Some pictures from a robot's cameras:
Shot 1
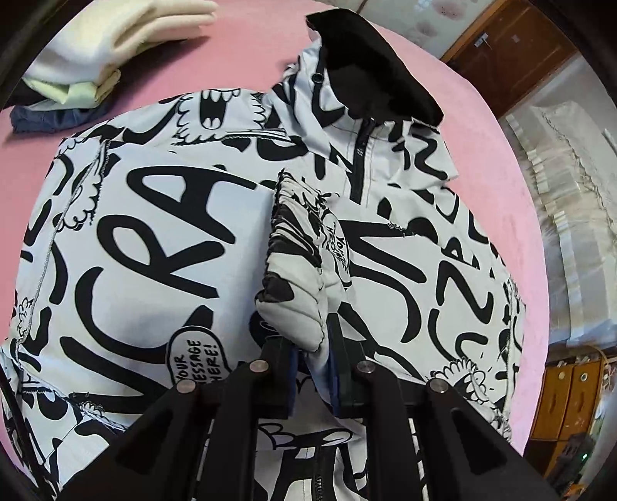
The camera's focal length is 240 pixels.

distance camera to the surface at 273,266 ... 10.1 cm.
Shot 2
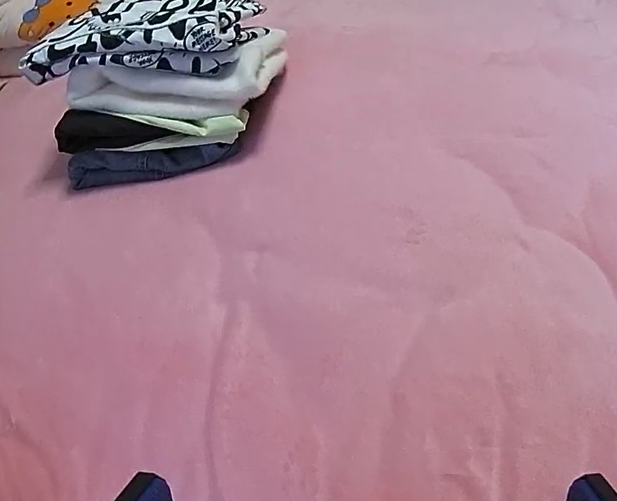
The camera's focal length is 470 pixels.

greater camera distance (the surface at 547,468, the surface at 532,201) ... The surface at 532,201.
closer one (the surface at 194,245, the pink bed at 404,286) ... The pink bed at 404,286.
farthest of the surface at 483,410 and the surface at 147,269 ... The surface at 147,269.
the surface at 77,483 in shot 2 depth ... 37.0 cm.
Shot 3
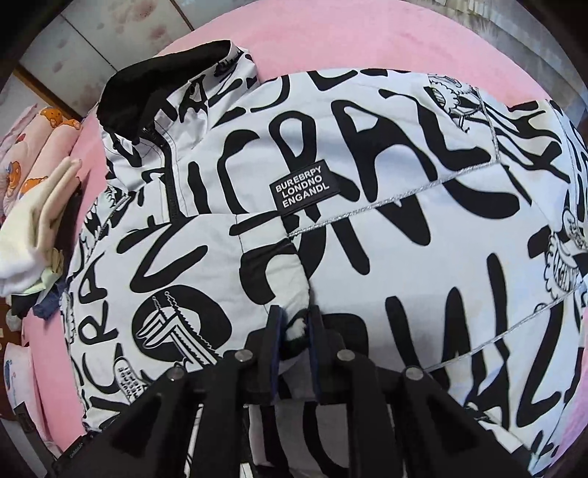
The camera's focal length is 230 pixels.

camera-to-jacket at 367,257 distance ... 13.3 cm.
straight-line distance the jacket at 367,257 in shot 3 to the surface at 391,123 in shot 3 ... 10.5 cm.
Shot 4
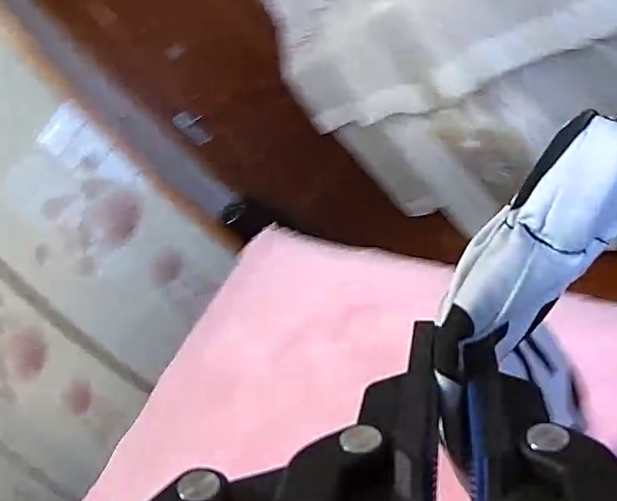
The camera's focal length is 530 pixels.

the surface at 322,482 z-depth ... 7.8 cm.
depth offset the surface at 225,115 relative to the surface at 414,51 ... 165.6 cm.
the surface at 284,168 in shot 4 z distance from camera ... 281.0 cm.
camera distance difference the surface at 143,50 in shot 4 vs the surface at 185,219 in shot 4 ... 48.8 cm.
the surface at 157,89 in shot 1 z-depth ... 19.8 cm.
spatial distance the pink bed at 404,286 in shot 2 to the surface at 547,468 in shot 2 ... 22.5 cm.
